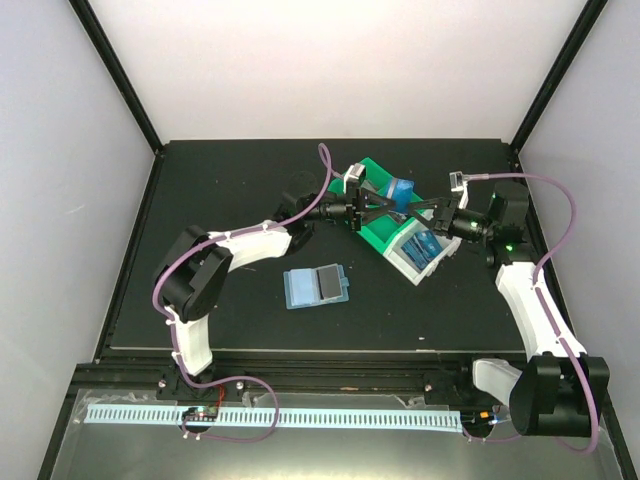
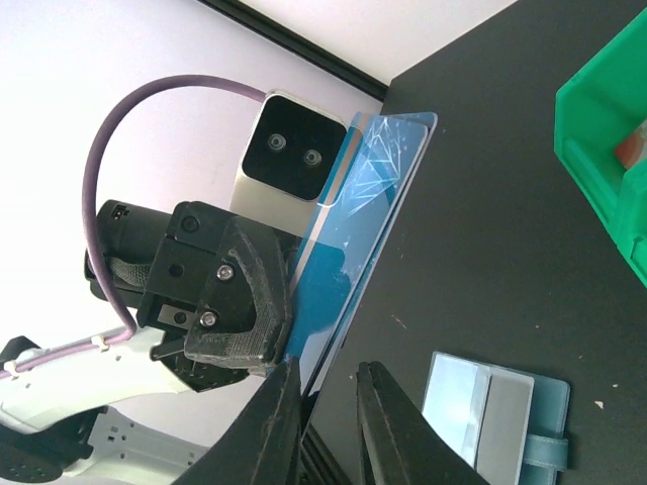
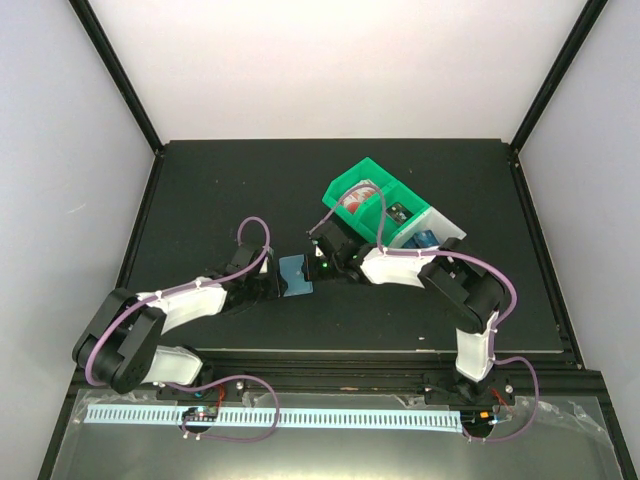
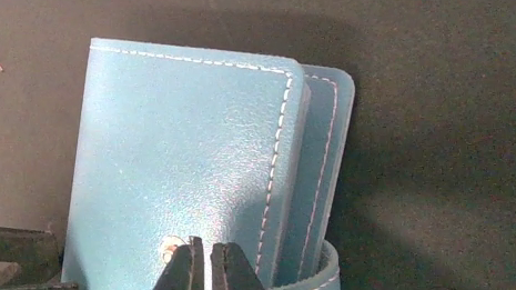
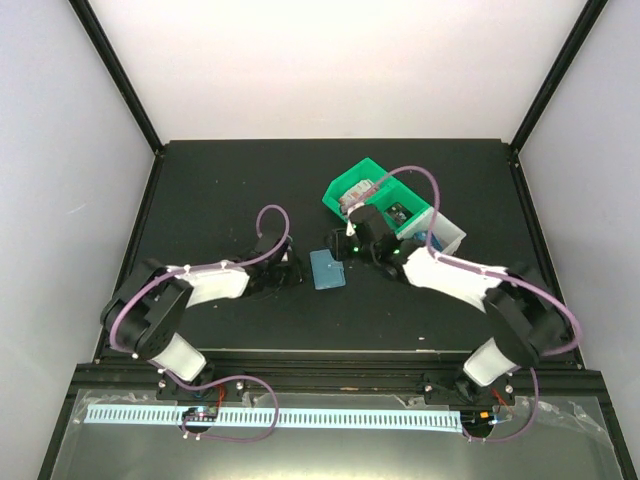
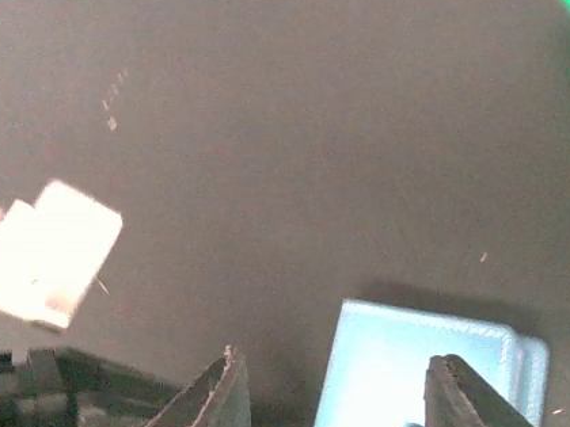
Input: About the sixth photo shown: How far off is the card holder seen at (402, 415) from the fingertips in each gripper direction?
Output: The fingertips need to go 25 mm to the right, 82 mm down and 67 mm forward.
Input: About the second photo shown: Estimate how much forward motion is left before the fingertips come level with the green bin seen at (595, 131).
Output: I'd say 272 mm.
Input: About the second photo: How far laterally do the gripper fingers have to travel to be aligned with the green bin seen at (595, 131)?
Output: 226 mm to the right, more or less.
